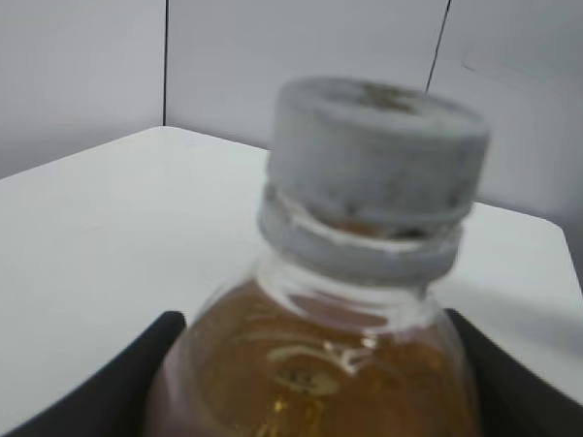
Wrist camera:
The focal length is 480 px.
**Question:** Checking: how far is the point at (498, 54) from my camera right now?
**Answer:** 55.0 cm

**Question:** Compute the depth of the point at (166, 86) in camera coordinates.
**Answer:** 72.6 cm

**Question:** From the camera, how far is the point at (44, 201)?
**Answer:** 46.5 cm

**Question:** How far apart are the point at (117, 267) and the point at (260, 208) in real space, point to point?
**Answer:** 16.1 cm

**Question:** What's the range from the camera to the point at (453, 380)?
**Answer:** 10.3 cm

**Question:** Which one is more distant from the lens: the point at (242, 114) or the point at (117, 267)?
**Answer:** The point at (242, 114)

